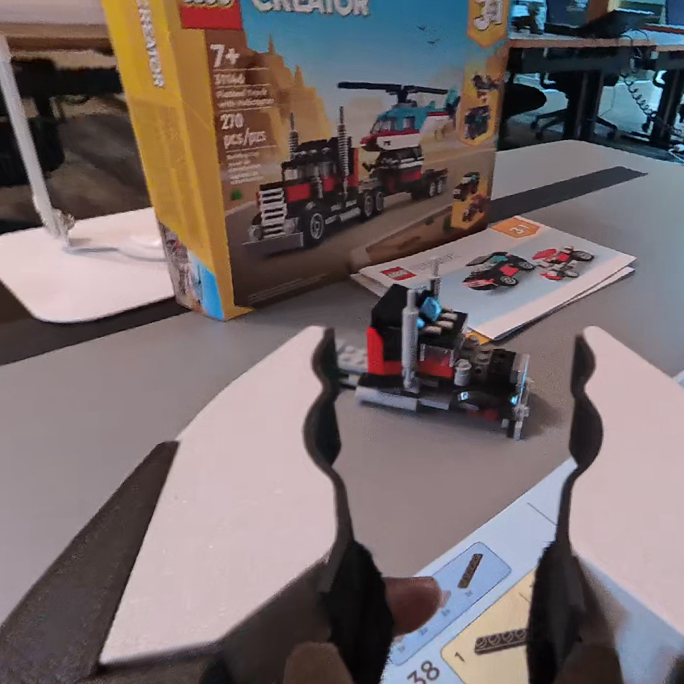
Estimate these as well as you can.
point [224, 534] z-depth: 7.8 centimetres
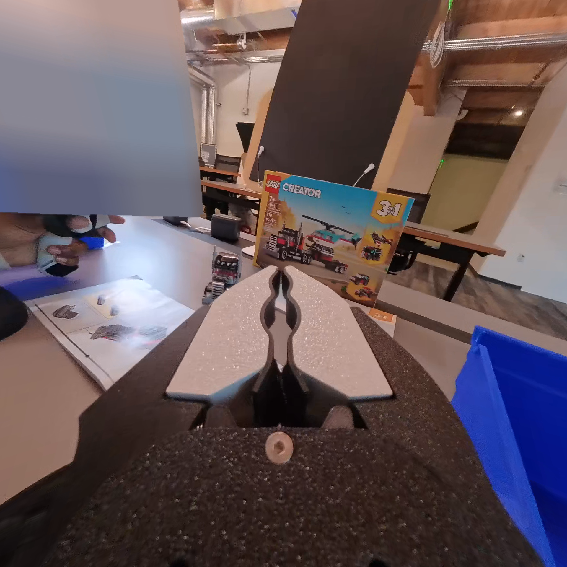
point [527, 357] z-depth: 17.5 centimetres
